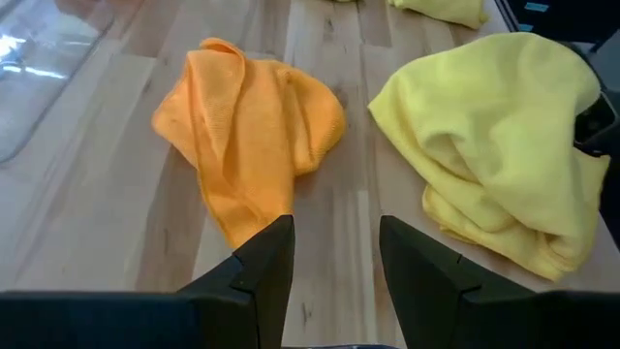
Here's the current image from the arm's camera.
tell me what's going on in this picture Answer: a gripper is pointed at a wooden surface with some crumpled orange and yellow cloths lying on it.
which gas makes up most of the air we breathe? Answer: nitrogen
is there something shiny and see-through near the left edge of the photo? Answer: yes, there's a shiny, clear plastic-looking thing on the left.
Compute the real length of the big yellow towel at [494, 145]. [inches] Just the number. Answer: 8.2
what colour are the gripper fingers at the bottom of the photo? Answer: black
